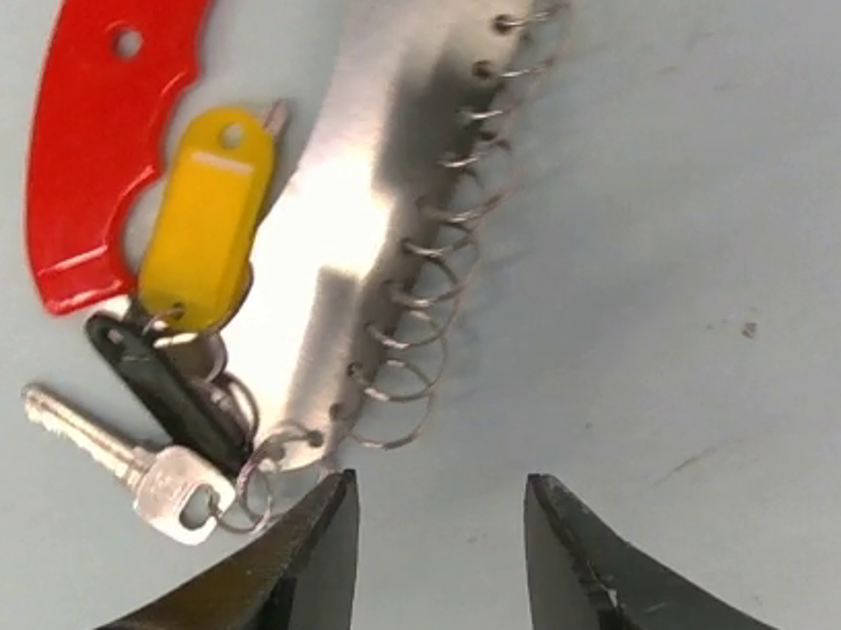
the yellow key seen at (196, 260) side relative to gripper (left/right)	left
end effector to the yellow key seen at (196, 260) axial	51 millimeters
